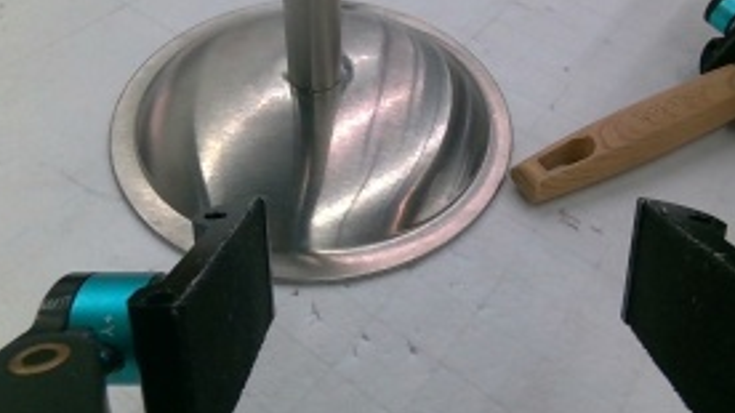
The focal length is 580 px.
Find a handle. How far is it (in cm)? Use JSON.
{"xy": [685, 110], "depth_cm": 21.4}
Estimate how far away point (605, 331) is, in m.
0.177
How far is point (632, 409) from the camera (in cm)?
16.2
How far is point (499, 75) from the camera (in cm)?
24.9
